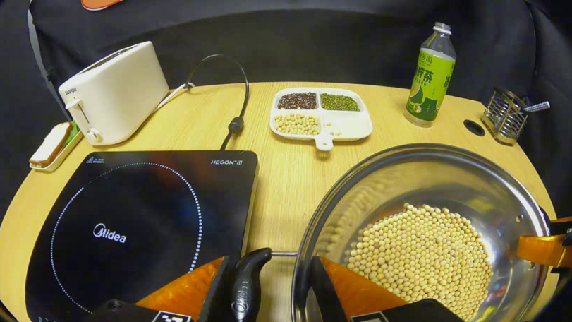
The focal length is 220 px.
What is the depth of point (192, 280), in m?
0.107
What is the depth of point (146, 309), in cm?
6.4
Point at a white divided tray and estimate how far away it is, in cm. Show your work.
Position in the image: (321, 116)
Endpoints: (269, 119), (370, 119)
Size in pixels = 370 − 269 = 101 px
True size ≈ 15.0 cm
Depth = focal length × true size / size in pixels = 220 × 15.0 / 101 = 32.7 cm
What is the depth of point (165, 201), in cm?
18.2
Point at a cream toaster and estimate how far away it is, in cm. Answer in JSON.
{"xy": [113, 92], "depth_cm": 26.7}
